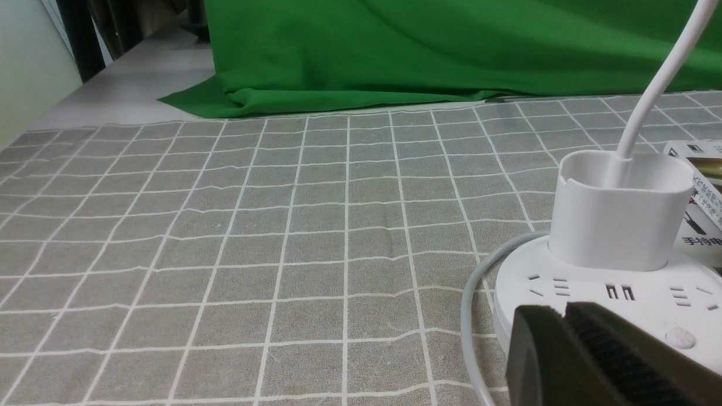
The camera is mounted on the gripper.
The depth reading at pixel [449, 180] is 0.469 meters.
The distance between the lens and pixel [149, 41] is 0.937 meters.
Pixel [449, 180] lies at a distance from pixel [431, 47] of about 0.209 meters.
